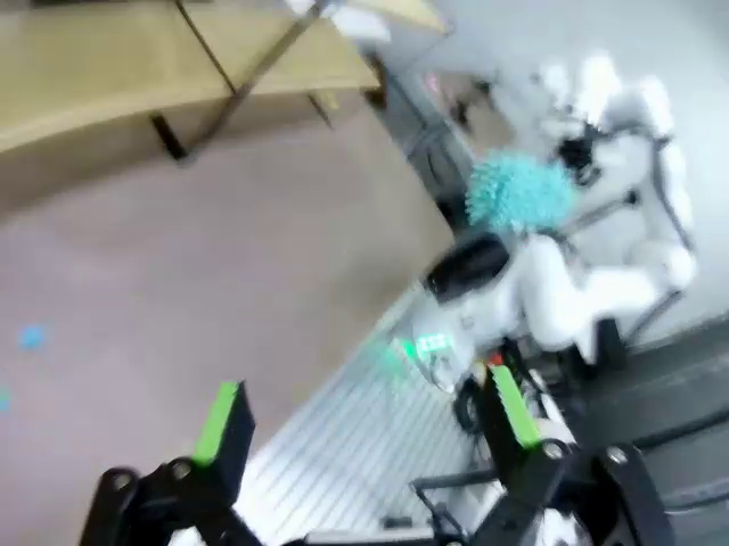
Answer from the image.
[request] Checking: how far is the shelves at <104, 68> from my camera right now?
[reply] Roughly 0.33 m
[request] How much larger is the depth of the surface at <615, 419> than that of the surface at <236, 24>?
[reply] Roughly 1.97 m
[request] How far are the surface at <236, 24> and the surface at <271, 424> from each other?
[reply] Roughly 0.58 m
[request] If I drew a straight line from the surface at <288, 455> to the shelves at <104, 68>, how long would it be?
[reply] Roughly 0.63 m
